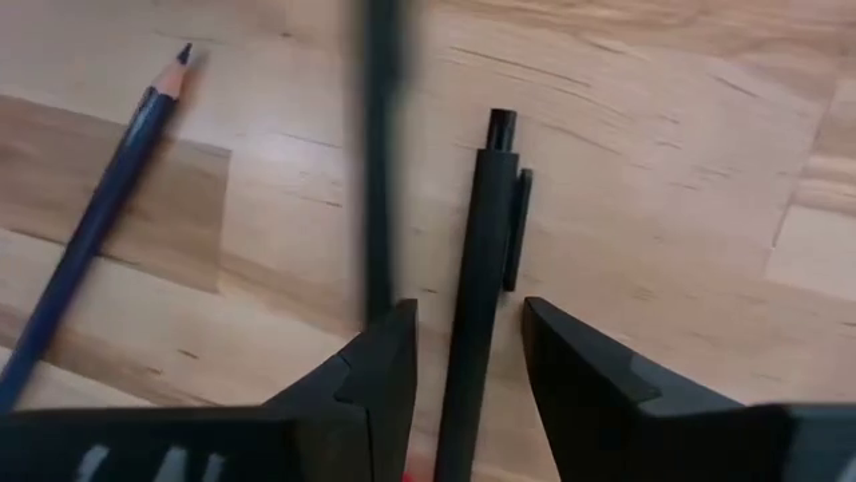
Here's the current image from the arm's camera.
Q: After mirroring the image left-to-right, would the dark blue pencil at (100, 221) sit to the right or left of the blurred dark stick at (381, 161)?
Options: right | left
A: right
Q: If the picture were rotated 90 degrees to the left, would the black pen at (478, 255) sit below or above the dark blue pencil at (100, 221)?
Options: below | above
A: above
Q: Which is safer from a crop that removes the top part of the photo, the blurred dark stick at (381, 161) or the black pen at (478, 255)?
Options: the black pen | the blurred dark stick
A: the black pen
